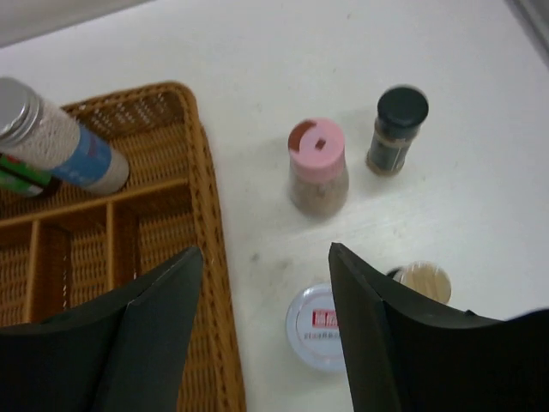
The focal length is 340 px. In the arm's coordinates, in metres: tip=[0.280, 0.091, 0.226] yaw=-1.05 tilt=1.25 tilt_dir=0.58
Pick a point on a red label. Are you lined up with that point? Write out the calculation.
Red label: pixel (324, 318)
Where the gripper would land if lowered vertically: (296, 288)
Offset right in the image ≈ 0.019 m
Offset up in the image ≈ -0.021 m
Image right, in the arm's axes = (cos(yaw), sin(yaw)) = (cos(-1.05), sin(-1.05)) = (0.498, -0.867)
Image up, in the arm's axes = (-sin(yaw), cos(yaw)) = (0.867, 0.498)
Move = offset right × image right + offset up × image up = 0.019 × (0.498, -0.867) + (-0.021) × (0.867, 0.498) = (-0.009, -0.027) m
Goal = tip + move = (0.280, 0.091) + (-0.009, -0.027) = (0.271, 0.064) m
Length of the move = √((-0.009)² + (-0.027)²) = 0.028 m
Lined up (within 0.02 m)? 0.028 ≥ 0.02, so no
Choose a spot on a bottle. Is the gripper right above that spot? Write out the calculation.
Bottle: pixel (319, 175)
Where the gripper would land if lowered vertically: (296, 288)
Offset right in the image ≈ 0.022 m
Offset up in the image ≈ 0.090 m
Image right, in the arm's axes = (cos(yaw), sin(yaw)) = (cos(-1.05), sin(-1.05)) = (0.498, -0.867)
Image up, in the arm's axes = (-sin(yaw), cos(yaw)) = (0.867, 0.498)
Move = offset right × image right + offset up × image up = 0.022 × (0.498, -0.867) + 0.090 × (0.867, 0.498) = (0.089, 0.026) m
Goal = tip + move = (0.280, 0.091) + (0.089, 0.026) = (0.369, 0.117) m
Length of the move = √(0.089² + 0.026²) = 0.093 m
Lined up (within 0.02 m)? 0.093 ≥ 0.02, so no
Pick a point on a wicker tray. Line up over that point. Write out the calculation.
Wicker tray: pixel (73, 245)
Where the gripper would land if lowered vertically: (296, 288)
Offset right in the image ≈ -0.268 m
Offset up in the image ≈ 0.067 m
Image right, in the arm's axes = (cos(yaw), sin(yaw)) = (cos(-1.05), sin(-1.05)) = (0.498, -0.867)
Image up, in the arm's axes = (-sin(yaw), cos(yaw)) = (0.867, 0.498)
Move = offset right × image right + offset up × image up = -0.268 × (0.498, -0.867) + 0.067 × (0.867, 0.498) = (-0.075, 0.266) m
Goal = tip + move = (0.280, 0.091) + (-0.075, 0.266) = (0.205, 0.357) m
Length of the move = √((-0.075)² + 0.266²) = 0.276 m
Lined up before moving (within 0.02 m)? 0.276 ≥ 0.02, so no
